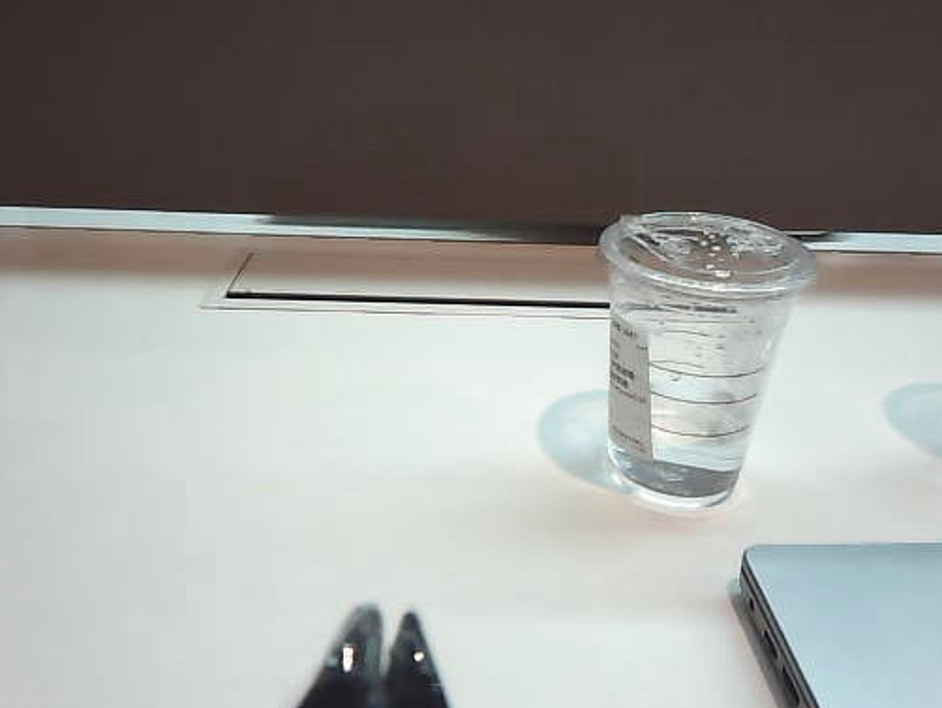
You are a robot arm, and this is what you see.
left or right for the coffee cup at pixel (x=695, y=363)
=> right
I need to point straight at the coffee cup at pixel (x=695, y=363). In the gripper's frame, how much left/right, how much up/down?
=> right: 10.5 cm, down: 12.6 cm
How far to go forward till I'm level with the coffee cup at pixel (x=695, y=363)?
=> 25.2 cm
